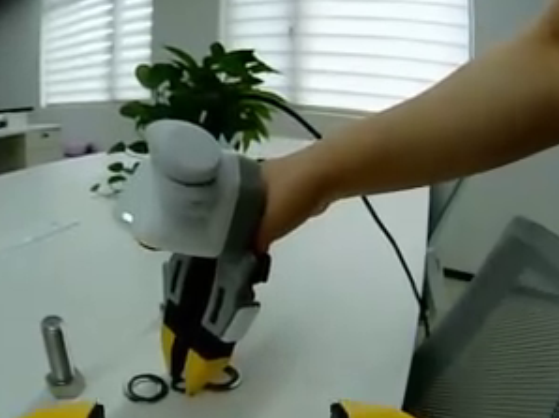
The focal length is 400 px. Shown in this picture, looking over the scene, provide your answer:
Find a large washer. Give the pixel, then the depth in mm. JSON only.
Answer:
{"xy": [143, 390], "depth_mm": 277}

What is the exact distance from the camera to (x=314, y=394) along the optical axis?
0.301 metres

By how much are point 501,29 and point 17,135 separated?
118.19 inches

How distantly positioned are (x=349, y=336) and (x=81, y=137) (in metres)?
3.594

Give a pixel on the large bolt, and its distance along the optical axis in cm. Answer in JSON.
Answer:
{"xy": [57, 355], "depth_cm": 24.5}

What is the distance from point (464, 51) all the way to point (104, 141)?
291.5cm

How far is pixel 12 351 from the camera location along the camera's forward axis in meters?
0.286

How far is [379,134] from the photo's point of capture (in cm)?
26.2

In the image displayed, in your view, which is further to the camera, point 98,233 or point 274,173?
point 98,233

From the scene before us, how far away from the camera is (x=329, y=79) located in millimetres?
2384

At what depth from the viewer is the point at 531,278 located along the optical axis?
0.292m

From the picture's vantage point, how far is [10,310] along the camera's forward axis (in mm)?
350

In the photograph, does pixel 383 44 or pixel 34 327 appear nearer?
pixel 34 327

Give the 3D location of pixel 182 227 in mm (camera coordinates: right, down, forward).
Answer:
(-53, 10, 216)

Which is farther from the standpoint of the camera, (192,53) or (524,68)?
(192,53)

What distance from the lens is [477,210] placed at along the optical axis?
6.893 feet

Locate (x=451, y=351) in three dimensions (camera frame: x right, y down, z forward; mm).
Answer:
(174, 134, 348)

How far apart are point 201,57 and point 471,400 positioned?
2.751 metres

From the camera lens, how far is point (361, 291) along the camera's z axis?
1.605 feet
